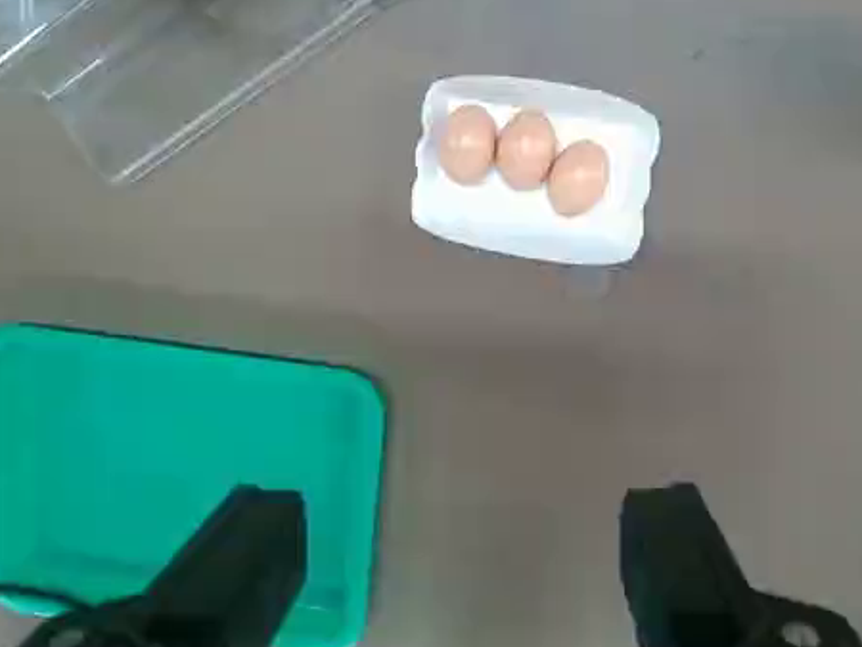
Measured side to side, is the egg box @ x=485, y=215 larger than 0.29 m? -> Nope
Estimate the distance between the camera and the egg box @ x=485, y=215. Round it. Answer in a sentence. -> The range from the camera to the egg box @ x=485, y=215 is 0.56 m.
